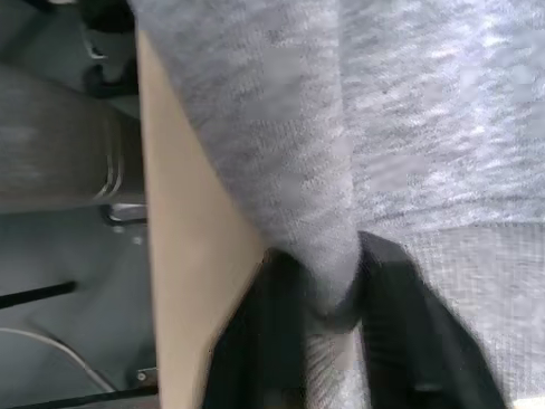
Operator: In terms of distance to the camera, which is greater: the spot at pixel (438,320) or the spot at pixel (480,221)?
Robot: The spot at pixel (480,221)
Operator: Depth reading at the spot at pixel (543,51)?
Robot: 3.6 in
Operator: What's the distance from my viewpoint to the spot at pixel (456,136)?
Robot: 3.7 in
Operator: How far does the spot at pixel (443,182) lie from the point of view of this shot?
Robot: 3.8 in
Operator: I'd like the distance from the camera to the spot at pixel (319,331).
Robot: 3.2 in
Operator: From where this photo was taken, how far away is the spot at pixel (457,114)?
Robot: 3.6 in
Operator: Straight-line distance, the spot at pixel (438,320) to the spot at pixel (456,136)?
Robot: 1.7 in
